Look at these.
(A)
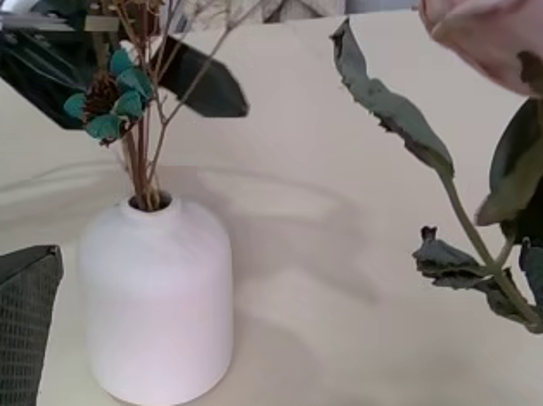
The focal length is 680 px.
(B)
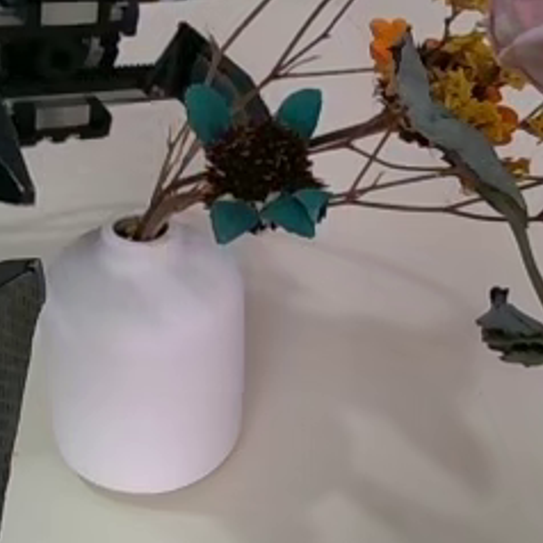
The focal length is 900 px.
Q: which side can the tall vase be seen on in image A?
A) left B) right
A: A
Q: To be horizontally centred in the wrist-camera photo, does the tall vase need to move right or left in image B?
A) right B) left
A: A
